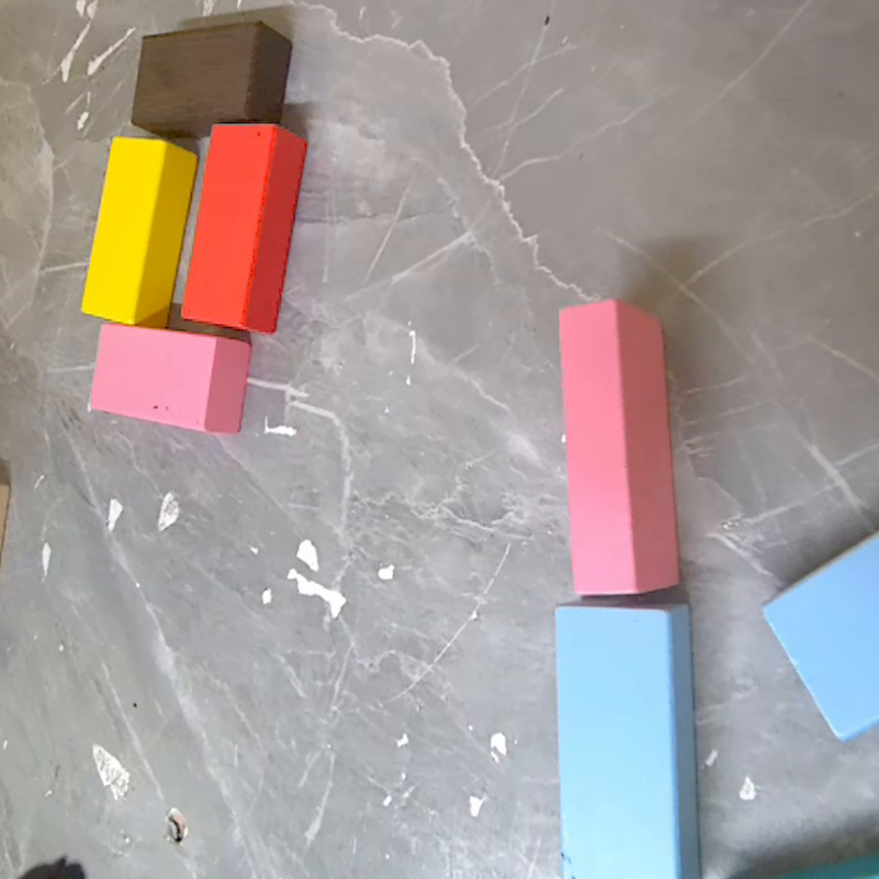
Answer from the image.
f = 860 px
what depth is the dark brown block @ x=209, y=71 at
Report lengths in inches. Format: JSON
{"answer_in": 11.2}
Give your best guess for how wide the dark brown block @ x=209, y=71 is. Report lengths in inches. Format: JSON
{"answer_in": 1.3}
